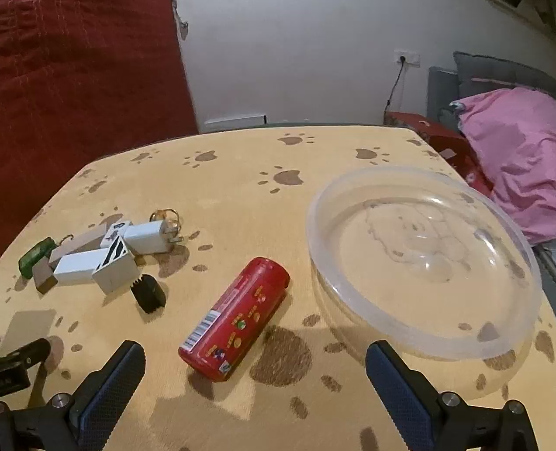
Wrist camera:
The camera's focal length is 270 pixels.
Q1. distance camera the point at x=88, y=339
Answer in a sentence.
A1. Its depth is about 17.2cm.

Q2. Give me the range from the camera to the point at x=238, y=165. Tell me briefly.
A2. 39.1cm from the camera.

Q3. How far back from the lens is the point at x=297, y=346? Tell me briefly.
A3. Around 16.5cm.

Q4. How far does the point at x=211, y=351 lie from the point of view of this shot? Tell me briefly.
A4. Depth: 14.1cm.

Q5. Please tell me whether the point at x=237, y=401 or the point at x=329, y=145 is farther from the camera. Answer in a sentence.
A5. The point at x=329, y=145 is farther.

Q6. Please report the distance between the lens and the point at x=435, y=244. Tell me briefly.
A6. Somewhere near 23.2cm.

